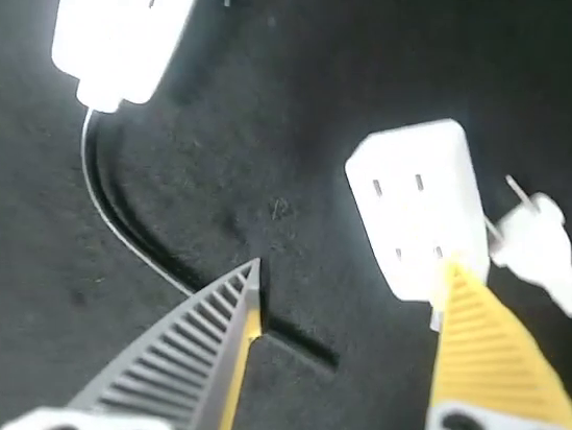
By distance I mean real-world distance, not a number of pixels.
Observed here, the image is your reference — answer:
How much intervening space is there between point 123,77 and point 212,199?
46mm

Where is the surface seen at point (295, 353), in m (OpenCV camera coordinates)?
(0.003, 0.049, 0.170)

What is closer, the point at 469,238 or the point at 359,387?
the point at 469,238

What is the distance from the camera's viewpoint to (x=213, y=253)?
0.529 feet

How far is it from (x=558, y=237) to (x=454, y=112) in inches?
1.93

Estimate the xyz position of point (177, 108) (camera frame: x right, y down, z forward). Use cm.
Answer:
(-3.4, -3.3, 14.7)

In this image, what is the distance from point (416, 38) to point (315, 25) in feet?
0.097

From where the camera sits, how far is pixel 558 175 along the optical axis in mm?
146

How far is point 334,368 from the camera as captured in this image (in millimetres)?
171

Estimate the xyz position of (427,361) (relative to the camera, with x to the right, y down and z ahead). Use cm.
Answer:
(5.0, 5.1, 16.8)

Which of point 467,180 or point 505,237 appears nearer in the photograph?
point 467,180

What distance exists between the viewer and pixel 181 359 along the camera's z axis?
0.301 ft

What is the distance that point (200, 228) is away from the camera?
159mm

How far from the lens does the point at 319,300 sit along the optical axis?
164 millimetres

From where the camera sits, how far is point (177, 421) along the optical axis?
79 millimetres

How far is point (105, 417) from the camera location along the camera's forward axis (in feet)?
0.243

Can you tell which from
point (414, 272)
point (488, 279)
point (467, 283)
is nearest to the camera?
point (467, 283)

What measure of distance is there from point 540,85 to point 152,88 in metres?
0.112

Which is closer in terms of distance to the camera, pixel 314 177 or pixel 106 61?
pixel 106 61

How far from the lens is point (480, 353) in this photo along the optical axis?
0.089 m

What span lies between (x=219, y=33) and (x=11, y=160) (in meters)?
0.080

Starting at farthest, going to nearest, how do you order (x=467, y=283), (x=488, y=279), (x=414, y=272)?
(x=488, y=279)
(x=414, y=272)
(x=467, y=283)

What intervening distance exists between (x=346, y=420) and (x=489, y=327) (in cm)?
9.9
